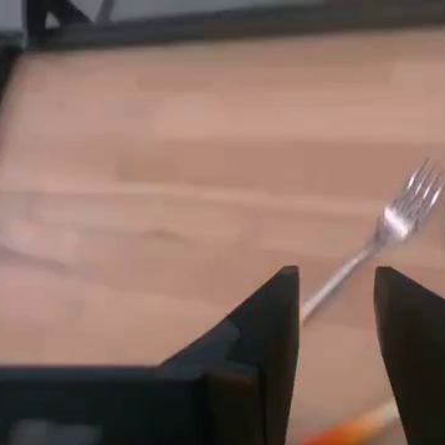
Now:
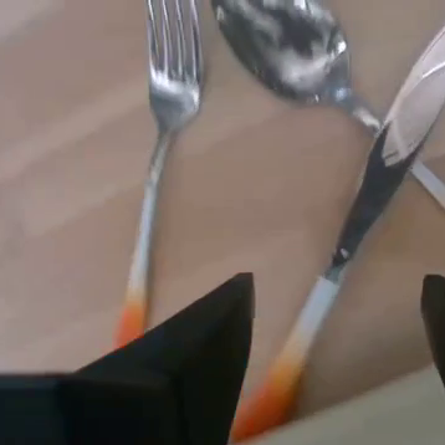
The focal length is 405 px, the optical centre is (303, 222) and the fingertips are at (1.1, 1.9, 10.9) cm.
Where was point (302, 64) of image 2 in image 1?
out of view
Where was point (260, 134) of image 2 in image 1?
[433, 276]
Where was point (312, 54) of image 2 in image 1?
out of view
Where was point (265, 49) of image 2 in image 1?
out of view
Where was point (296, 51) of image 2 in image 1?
out of view
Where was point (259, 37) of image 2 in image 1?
out of view
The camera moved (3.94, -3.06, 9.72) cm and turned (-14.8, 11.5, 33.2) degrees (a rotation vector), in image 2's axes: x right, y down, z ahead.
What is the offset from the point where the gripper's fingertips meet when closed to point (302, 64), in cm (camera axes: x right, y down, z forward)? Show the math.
In image 1: out of view, so can't triangulate
Depth by eye ≈ 16.6 cm
Right of the camera = (x - centre x) × depth / focal length = (302 - 303) × 16.6 / 405 = 0.0 cm
Down from the camera = (y - centre y) × depth / focal length = (64 - 222) × 16.6 / 405 = -6.5 cm
From the fingertips = (right, down, depth) - fingertips = (0.0, -6.5, 16.6) - (1.1, 1.9, 10.9) = (-1.1, -8.4, 5.7) cm
Between the fingers? no
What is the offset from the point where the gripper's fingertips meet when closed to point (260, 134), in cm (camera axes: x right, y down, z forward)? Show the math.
In image 1: (433, 276)
Lens distortion: small
Corrected for the turn = (433, 276) rotated by (14.8, -11.5, -33.2) degrees = (332, 121)
Parallax in x = 332 - 260 = 72 px
Pixels from centre = 332 - 303 = 29 px
Depth = (focal length × move right - pixels from centre × move ahead) / parallax = (405 × 3.94 - 29 × 9.72) / 72 = (1595.7 - 281.88) / 72 = 1313.82 / 72 = 18.2 cm
Right of the camera = (x - centre x) × depth / focal length = (260 - 303) × 18.2 / 405 = -1.9 cm
Down from the camera = (y - centre y) × depth / focal length = (134 - 222) × 18.2 / 405 = -4.0 cm
From the fingertips = (right, down, depth) - fingertips = (-1.9, -4.0, 18.2) - (1.1, 1.9, 10.9) = (-3.0, -5.9, 7.3) cm
Between the fingers? no
